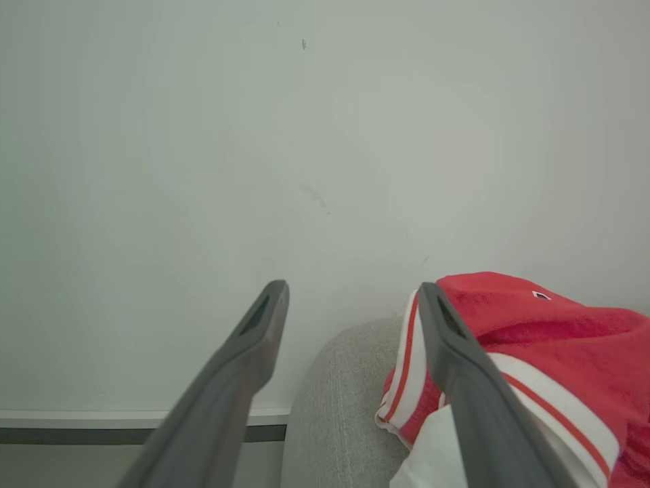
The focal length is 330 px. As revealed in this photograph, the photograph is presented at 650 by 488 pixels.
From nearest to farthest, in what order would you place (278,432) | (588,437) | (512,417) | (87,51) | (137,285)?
1. (512,417)
2. (588,437)
3. (87,51)
4. (137,285)
5. (278,432)

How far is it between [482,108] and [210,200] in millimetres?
345

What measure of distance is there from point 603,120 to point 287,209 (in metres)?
0.425

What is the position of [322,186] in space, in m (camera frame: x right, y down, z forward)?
(-0.005, -0.070, 0.414)

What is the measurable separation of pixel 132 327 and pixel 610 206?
2.293ft

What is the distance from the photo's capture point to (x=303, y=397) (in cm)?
30.1

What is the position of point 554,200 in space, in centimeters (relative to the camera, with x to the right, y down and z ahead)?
(31.7, -6.2, 43.3)

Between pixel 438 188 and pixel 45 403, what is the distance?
0.658 metres

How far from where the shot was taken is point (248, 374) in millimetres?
79

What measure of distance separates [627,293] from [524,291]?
52.0cm

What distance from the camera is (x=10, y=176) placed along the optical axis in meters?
0.390

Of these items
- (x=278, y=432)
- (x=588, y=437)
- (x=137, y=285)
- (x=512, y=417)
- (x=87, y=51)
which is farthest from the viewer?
(x=278, y=432)

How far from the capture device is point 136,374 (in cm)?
49.3

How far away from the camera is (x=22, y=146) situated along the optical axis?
1.248 ft

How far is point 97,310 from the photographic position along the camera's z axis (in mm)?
453

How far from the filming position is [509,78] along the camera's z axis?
380mm

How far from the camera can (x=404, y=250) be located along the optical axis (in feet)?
1.476

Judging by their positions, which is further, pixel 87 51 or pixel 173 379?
pixel 173 379

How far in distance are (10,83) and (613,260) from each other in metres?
0.802

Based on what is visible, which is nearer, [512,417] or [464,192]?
[512,417]

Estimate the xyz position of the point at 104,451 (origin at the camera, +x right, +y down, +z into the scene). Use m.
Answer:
(-0.355, 0.331, 0.517)

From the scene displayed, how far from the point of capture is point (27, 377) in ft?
1.587

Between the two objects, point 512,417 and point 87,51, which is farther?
point 87,51
